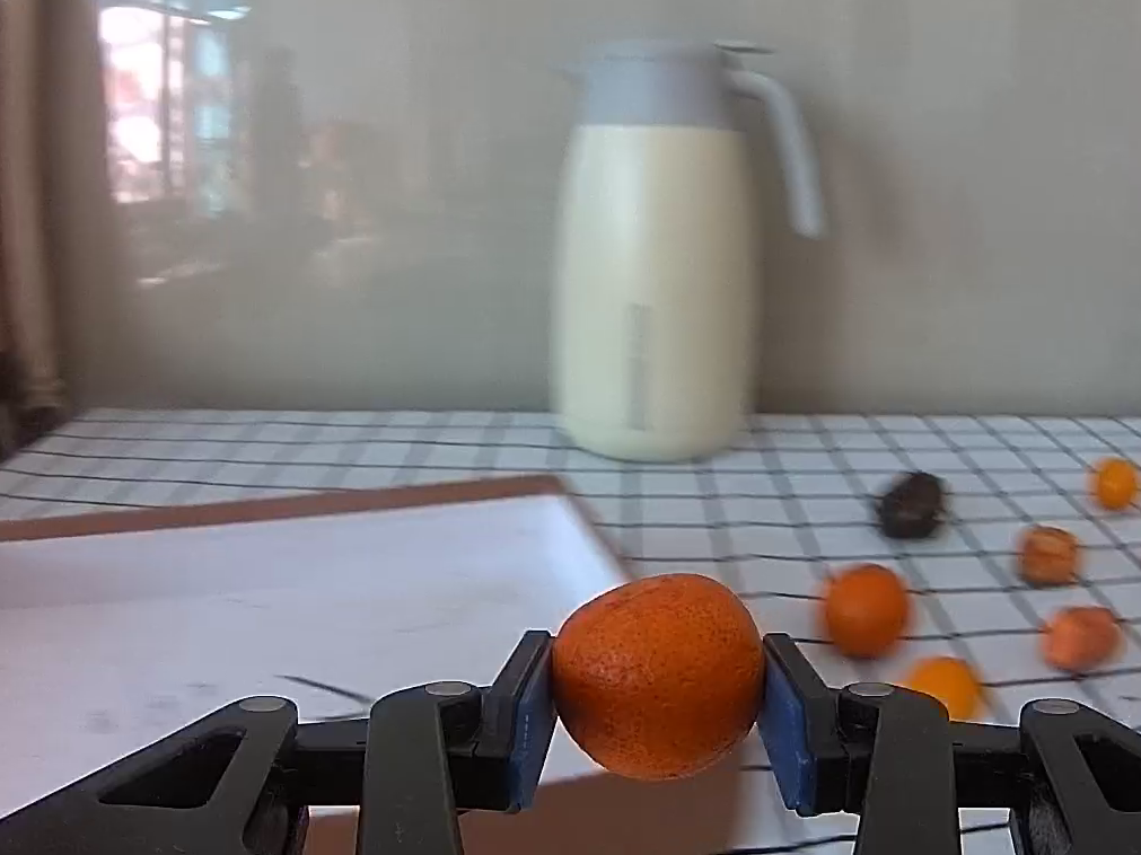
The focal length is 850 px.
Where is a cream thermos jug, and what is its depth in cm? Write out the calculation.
Pixel: (656, 273)
Edges: (666, 459), (710, 42)
Size in the image = √((710 - 666)² + (459 - 42)²) = 419 px
Real size ≈ 26.7 cm
Distance from the camera = focal length · real size / size in the image = 850 · 26.7 / 419 = 54.2 cm
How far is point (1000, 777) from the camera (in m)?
0.09
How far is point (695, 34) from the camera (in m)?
0.59
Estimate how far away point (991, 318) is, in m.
0.67
